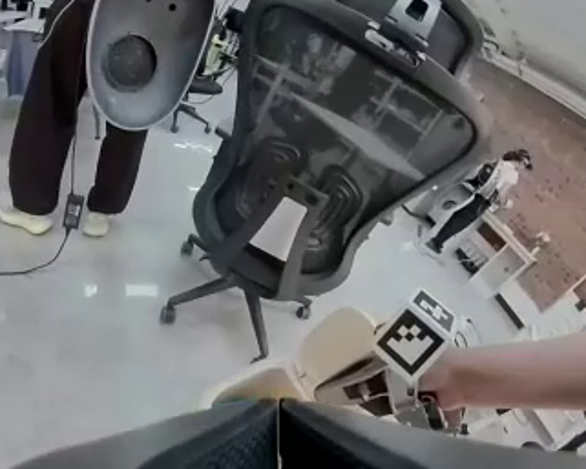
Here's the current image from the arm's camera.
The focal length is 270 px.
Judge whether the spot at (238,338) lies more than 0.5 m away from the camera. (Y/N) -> Y
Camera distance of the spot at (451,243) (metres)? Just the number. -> 3.61
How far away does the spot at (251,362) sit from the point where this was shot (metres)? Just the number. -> 0.95
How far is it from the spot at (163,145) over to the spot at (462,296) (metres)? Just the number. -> 3.17
